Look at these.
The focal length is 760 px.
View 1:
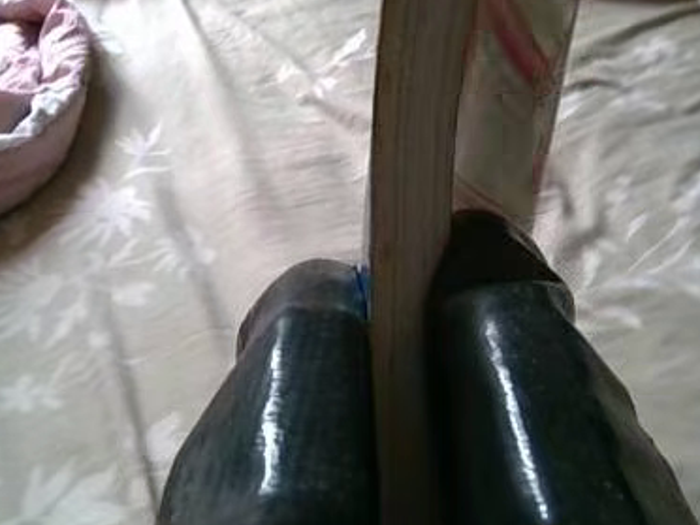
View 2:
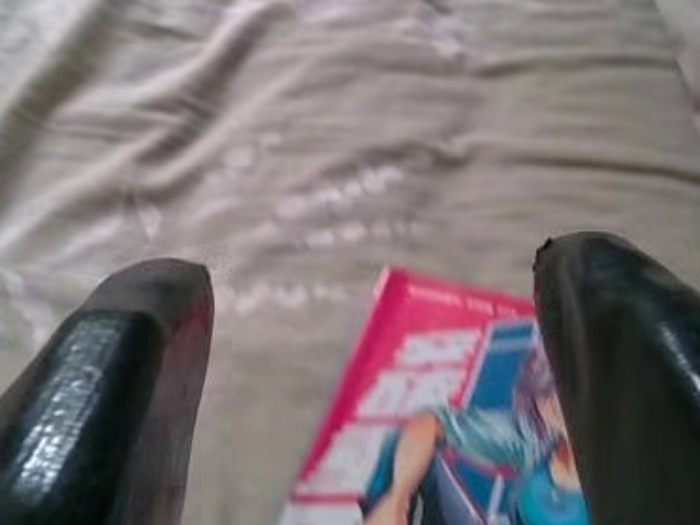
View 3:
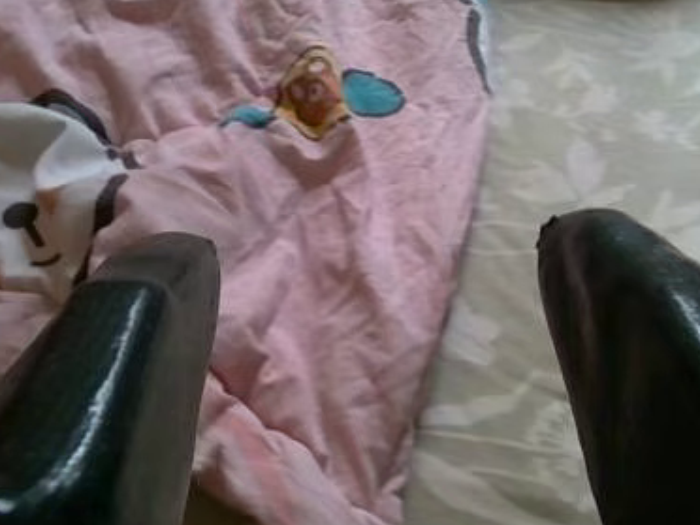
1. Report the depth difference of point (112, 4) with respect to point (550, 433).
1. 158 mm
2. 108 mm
1.
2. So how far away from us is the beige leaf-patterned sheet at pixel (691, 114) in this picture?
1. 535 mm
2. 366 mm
1.
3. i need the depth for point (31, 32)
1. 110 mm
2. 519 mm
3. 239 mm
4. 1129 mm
2.
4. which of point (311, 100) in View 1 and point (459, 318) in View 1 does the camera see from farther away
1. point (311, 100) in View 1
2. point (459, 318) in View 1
1.
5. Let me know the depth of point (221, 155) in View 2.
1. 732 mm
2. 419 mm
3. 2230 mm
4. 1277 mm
2.
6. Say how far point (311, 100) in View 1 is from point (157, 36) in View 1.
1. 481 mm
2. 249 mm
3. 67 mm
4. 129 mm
2.
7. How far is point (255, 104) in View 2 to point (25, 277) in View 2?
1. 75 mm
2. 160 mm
2.
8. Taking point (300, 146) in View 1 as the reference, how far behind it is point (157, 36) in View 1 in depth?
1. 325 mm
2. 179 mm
2.
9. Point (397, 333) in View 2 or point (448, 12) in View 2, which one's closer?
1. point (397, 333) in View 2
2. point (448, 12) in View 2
1.
